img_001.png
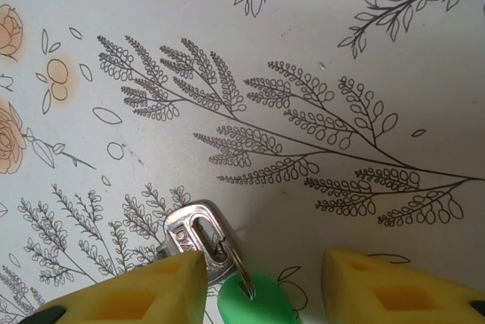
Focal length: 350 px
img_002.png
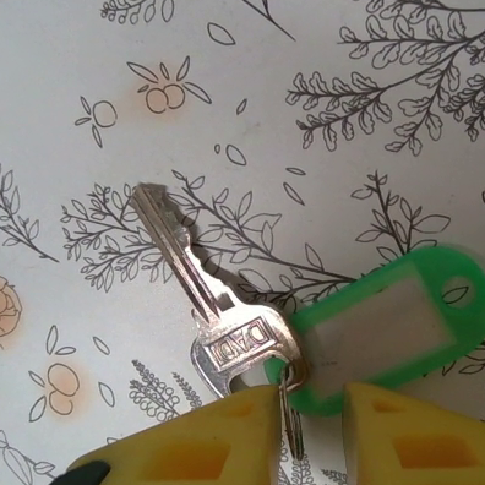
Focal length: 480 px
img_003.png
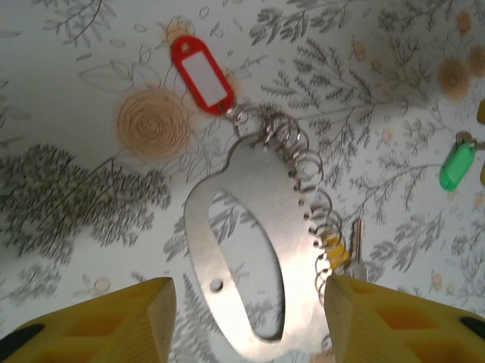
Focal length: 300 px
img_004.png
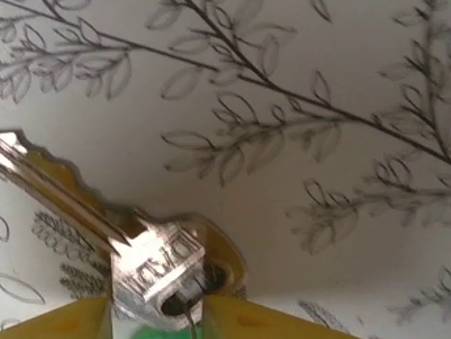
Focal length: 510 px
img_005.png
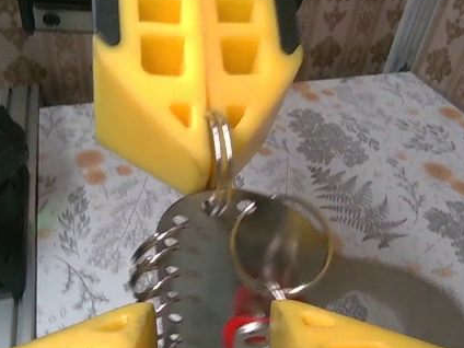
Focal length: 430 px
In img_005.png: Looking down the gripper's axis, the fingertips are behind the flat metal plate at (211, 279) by 11 mm.
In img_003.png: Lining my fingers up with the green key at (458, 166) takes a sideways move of 182 mm to the right.
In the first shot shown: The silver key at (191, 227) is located 25 mm from the end effector's fingertips.
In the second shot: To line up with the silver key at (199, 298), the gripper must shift left.
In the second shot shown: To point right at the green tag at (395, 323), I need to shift 16 mm to the right and 14 mm up.
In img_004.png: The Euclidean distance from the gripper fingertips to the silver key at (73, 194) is 28 mm.
